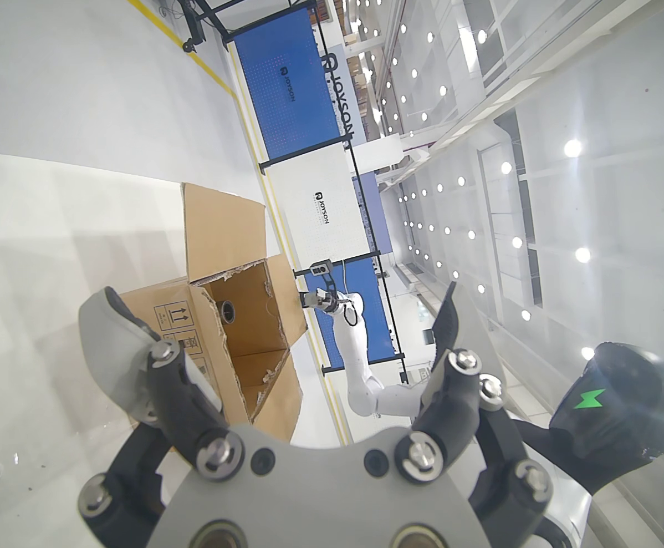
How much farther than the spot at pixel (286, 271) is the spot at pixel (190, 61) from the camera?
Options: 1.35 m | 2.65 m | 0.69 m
1.35 m
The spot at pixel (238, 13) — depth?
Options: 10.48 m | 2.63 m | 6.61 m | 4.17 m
2.63 m
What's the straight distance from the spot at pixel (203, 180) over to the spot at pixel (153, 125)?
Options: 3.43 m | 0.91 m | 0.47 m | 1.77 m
0.47 m
